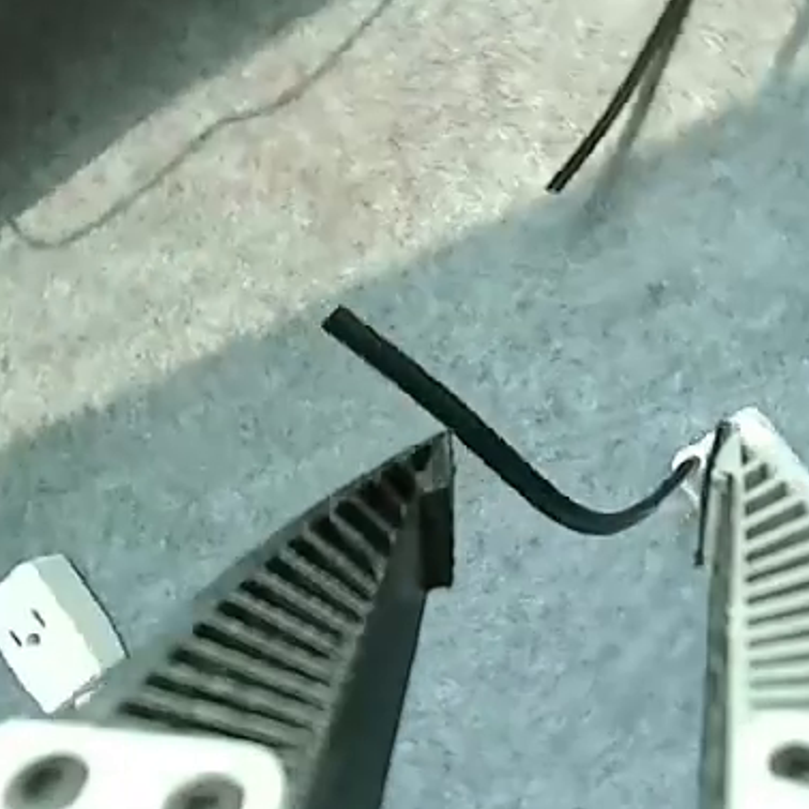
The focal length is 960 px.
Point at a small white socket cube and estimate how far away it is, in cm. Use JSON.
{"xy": [48, 630], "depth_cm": 34.1}
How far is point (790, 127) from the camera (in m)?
0.29
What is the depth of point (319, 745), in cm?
8.0
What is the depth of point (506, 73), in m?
0.31
